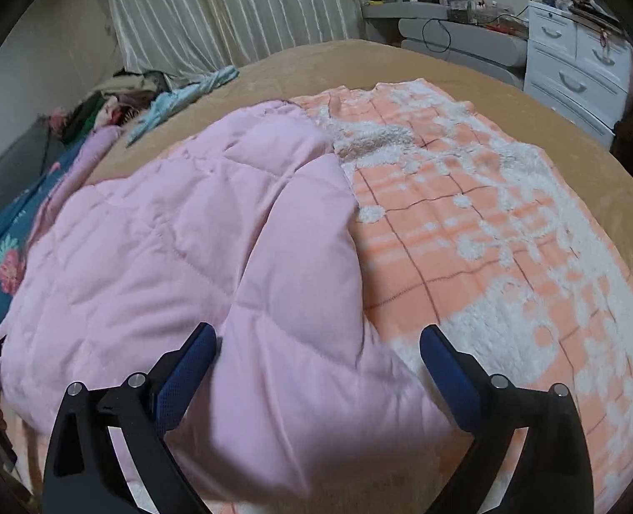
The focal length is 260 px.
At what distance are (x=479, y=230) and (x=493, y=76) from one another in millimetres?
1314

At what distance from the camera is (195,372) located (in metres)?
0.08

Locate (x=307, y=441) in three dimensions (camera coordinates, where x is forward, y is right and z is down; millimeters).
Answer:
(68, -3, 60)

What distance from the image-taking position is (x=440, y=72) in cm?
42.0

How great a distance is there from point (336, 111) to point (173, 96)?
2.848ft

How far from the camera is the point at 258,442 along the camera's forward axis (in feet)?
0.23

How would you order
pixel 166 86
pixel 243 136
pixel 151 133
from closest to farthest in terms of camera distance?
1. pixel 243 136
2. pixel 151 133
3. pixel 166 86

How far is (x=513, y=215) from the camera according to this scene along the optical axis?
169 mm

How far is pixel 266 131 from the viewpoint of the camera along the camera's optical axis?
163 mm

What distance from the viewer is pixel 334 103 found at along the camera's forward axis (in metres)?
0.34

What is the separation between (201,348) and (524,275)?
0.20 metres

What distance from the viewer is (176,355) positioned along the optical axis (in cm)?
7.9

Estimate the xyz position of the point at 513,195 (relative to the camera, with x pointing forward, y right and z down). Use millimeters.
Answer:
(180, 182, -56)

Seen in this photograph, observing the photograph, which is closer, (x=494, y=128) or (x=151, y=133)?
(x=494, y=128)

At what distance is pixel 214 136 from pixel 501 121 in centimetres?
36.6

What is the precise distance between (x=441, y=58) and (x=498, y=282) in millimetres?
1665

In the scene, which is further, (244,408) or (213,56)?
(213,56)

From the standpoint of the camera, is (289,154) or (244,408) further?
(289,154)

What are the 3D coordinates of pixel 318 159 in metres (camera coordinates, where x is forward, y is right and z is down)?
(0.137, 0.001, -0.055)

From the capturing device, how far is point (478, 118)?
0.857ft

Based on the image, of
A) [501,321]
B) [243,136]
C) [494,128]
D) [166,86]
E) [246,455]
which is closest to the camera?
[246,455]

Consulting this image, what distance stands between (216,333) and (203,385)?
2.4cm

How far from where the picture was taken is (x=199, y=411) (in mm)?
81
